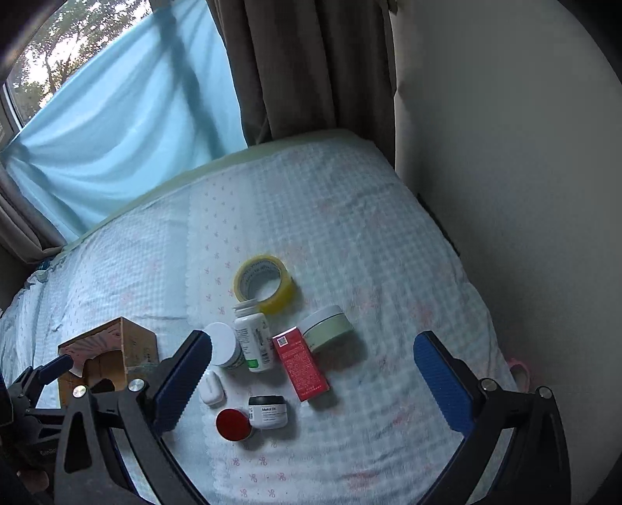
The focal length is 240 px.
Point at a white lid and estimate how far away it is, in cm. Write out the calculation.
Location: (325, 312)
Endpoints: (298, 328), (340, 307)
Size in the image = √((340 − 298)² + (328 − 307)²) = 47 px
True size ≈ 6.8 cm
Depth = focal length × true size / size in the image = 240 × 6.8 / 47 = 34.7 cm
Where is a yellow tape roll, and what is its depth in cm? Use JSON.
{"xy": [260, 265], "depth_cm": 40.3}
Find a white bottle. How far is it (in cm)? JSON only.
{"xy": [251, 328], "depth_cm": 31.6}
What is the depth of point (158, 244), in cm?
50.8
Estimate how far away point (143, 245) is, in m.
0.518
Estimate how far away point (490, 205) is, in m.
0.398
